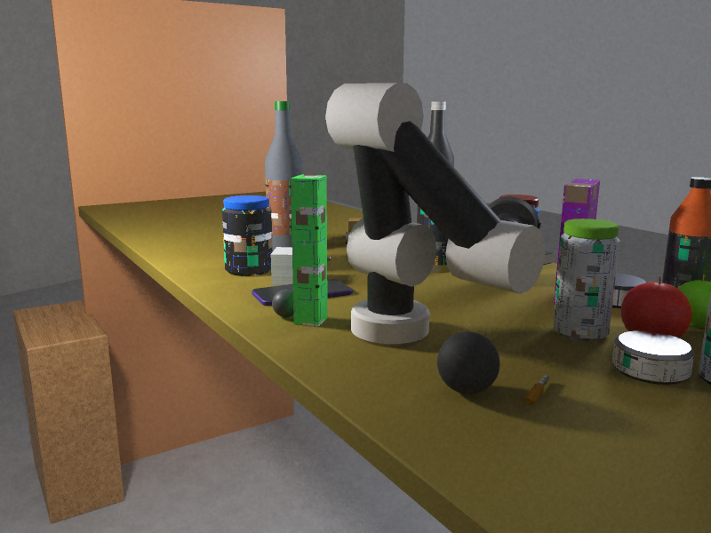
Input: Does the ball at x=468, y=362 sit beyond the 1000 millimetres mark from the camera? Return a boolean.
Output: False
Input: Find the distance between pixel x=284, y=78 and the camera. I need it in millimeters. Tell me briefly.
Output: It's roughly 2093 millimetres from the lens.
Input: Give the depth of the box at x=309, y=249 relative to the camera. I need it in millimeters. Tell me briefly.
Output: Estimated at 860 millimetres.
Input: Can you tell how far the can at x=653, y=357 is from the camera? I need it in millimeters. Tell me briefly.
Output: Its depth is about 706 millimetres.
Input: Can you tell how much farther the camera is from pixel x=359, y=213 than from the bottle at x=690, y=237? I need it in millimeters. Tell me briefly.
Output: Just about 826 millimetres.
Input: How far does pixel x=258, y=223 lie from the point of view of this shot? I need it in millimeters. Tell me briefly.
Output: Close to 1111 millimetres.
